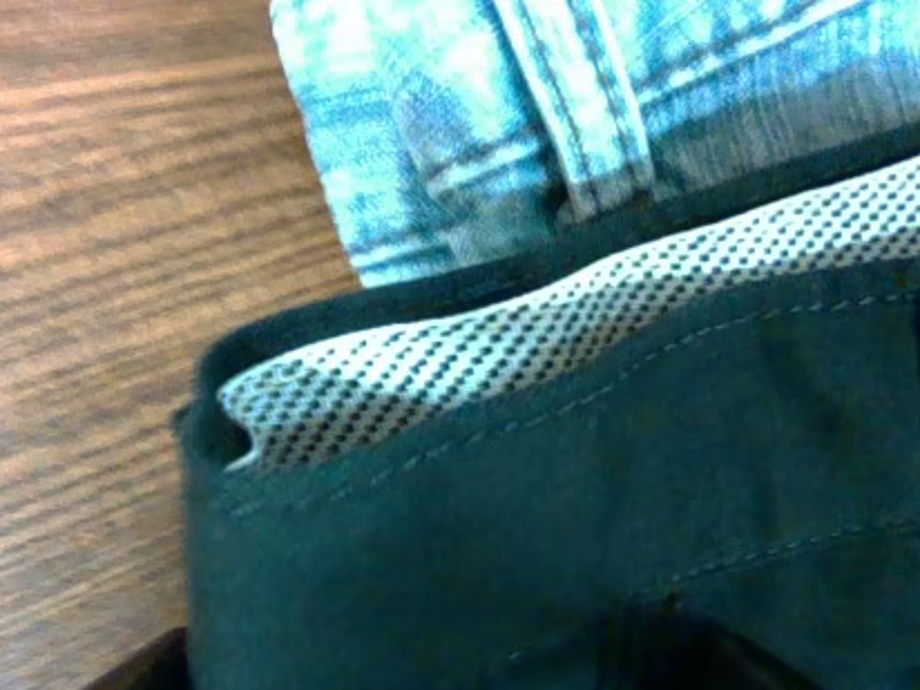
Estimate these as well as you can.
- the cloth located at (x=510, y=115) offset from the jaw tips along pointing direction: 0.6 in.
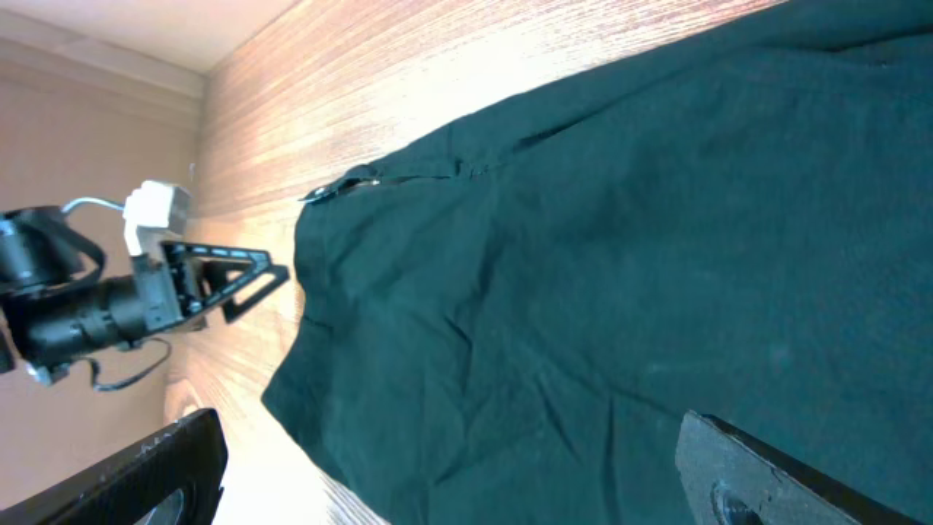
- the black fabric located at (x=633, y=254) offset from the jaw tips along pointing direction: 5.6 in.
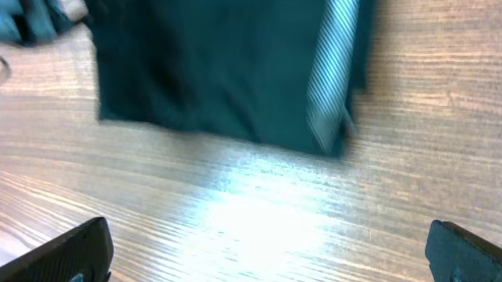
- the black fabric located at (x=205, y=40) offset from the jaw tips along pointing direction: 7.8 in.
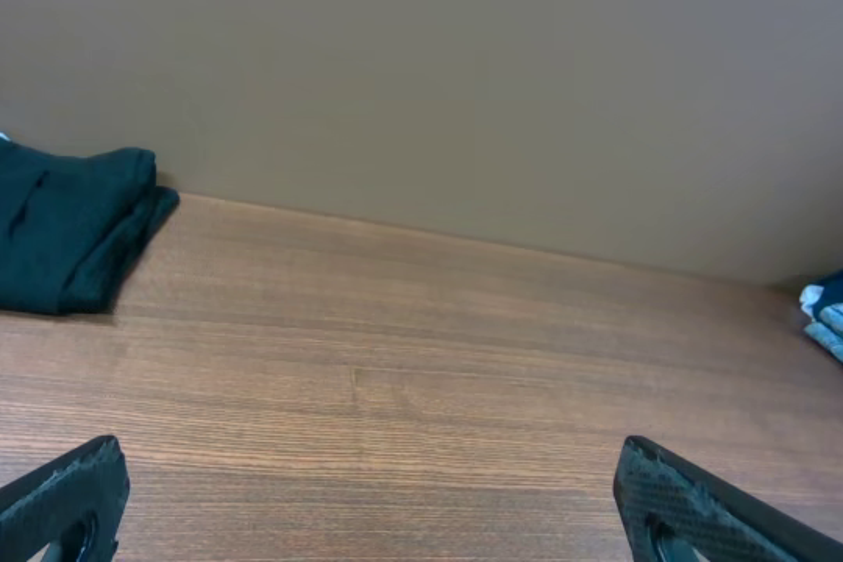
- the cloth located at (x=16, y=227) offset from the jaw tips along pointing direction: 12.3 in.
